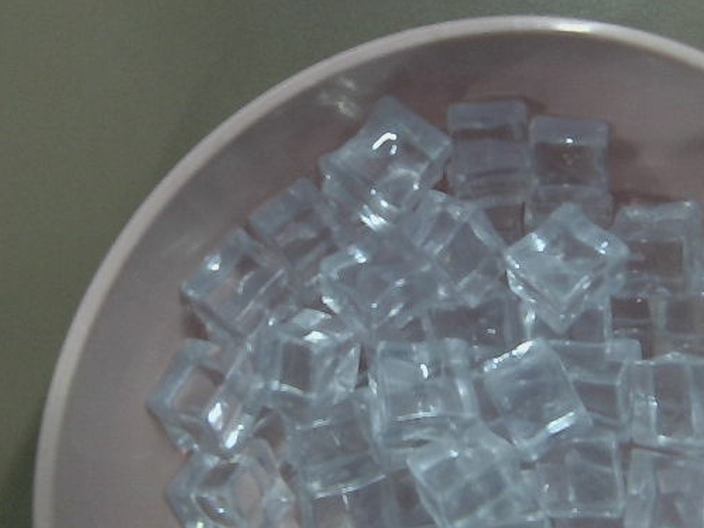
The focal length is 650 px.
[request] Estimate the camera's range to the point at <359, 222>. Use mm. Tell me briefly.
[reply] Roughly 170 mm from the viewpoint.
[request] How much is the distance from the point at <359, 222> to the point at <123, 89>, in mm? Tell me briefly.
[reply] Approximately 107 mm.
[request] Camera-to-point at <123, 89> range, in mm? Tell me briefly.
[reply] Somewhere near 223 mm.
